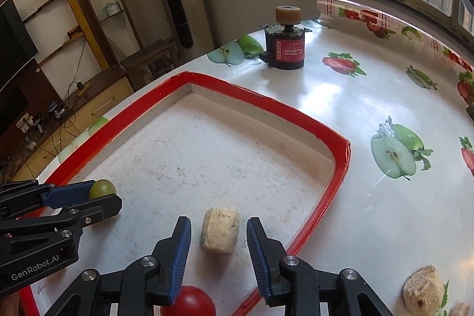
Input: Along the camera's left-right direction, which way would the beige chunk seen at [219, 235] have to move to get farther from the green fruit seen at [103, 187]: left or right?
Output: Right.
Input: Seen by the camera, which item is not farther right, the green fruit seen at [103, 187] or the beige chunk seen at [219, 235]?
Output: The green fruit.
